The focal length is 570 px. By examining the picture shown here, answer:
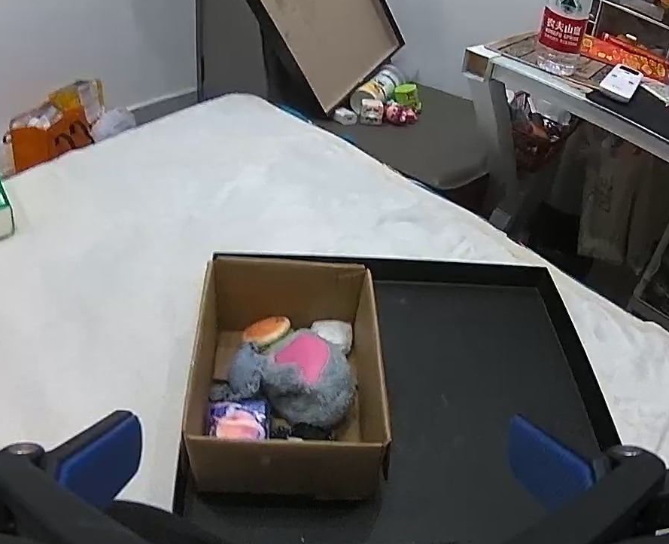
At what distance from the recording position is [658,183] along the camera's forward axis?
0.813m

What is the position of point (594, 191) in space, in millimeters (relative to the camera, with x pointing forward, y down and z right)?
(891, -141, 451)

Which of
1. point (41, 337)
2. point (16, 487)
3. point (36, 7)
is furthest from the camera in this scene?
point (36, 7)

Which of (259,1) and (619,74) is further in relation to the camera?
(259,1)

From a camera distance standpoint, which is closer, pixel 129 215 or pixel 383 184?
pixel 129 215

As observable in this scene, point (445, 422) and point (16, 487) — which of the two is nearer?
point (16, 487)

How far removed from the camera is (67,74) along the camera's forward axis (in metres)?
1.486

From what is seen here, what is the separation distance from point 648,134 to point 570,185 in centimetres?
55.1

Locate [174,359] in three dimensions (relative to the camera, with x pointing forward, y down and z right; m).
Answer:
(0.514, 0.083, -0.152)

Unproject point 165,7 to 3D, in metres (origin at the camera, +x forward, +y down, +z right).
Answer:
(1.626, -0.866, -0.549)

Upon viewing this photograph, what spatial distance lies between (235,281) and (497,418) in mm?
270

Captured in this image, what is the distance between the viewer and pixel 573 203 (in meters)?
1.082

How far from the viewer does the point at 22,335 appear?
1.710 ft

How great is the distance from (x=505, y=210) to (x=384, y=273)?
493 mm

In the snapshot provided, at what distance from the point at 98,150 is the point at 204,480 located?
0.624 meters

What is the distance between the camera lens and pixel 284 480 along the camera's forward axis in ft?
1.261

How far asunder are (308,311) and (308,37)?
0.645 meters

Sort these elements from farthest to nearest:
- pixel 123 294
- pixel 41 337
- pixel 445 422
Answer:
pixel 123 294 → pixel 41 337 → pixel 445 422

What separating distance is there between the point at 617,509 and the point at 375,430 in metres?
0.343

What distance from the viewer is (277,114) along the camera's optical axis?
92.3 centimetres

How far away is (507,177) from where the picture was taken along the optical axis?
905 millimetres

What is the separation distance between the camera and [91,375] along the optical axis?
490 mm

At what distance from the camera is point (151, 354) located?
1.696 feet
